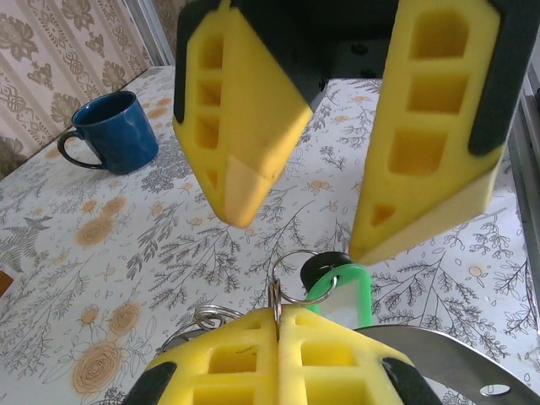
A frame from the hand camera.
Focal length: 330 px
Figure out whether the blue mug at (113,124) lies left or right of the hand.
I'm going with left.
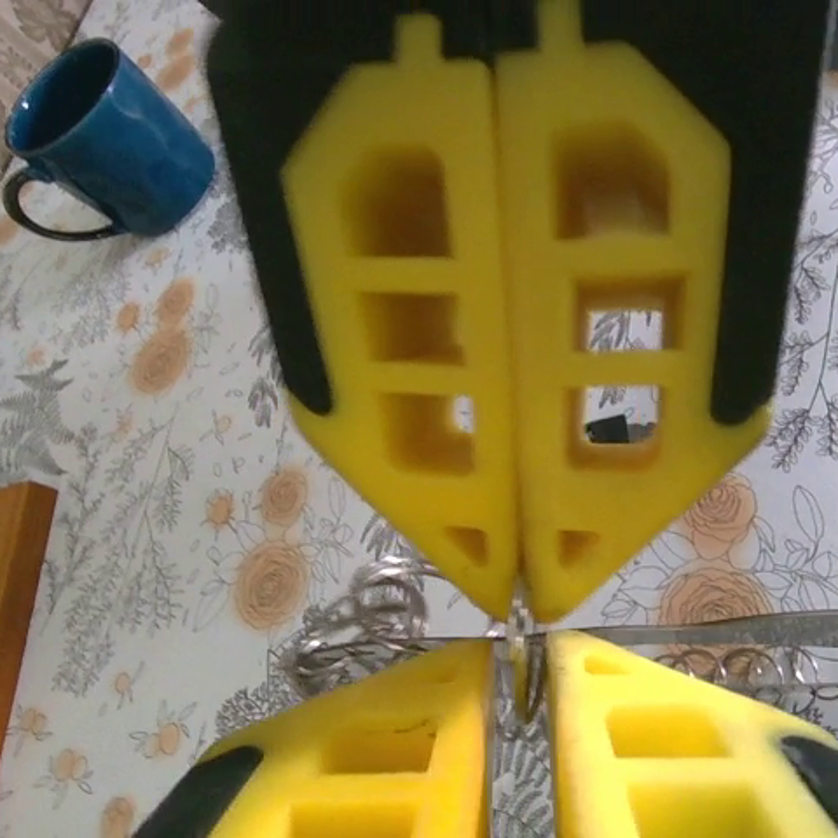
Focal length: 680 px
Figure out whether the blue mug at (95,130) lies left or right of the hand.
I'm going with left.
